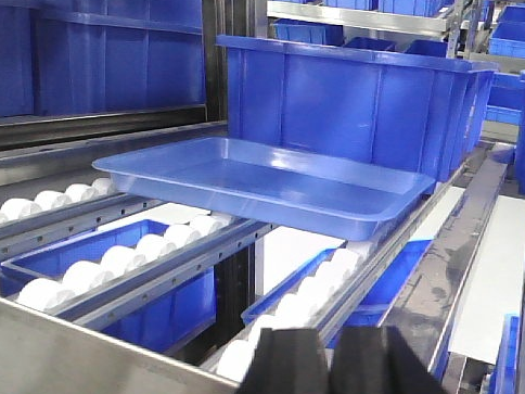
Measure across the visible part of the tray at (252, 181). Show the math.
Real size: about 31.0 cm
Edges: (113, 155), (405, 210)
Size in the image = sqrt((405 - 113)^2 + (210 - 155)^2) = 297 px
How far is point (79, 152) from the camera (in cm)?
65.2
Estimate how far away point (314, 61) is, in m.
0.705
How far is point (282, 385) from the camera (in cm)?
9.0
